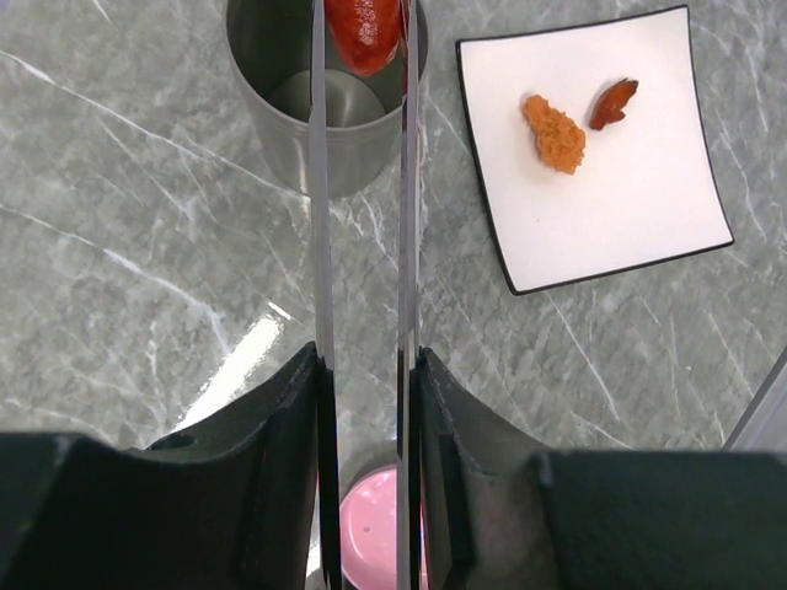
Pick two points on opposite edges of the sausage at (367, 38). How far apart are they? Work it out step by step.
True size ≈ 2.4 cm
Endpoints: (332, 38), (400, 38)
Size in the image = 400 - 332 = 68 px
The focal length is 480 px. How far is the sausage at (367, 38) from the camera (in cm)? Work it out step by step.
Depth = focal length * true size / size in the image = 480 * 2.4 / 68 = 16.9 cm
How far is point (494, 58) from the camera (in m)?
0.397
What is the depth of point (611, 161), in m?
0.417
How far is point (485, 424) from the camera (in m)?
0.087
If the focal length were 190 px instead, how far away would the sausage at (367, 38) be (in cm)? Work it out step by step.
Depth = focal length * true size / size in the image = 190 * 2.4 / 68 = 6.7 cm
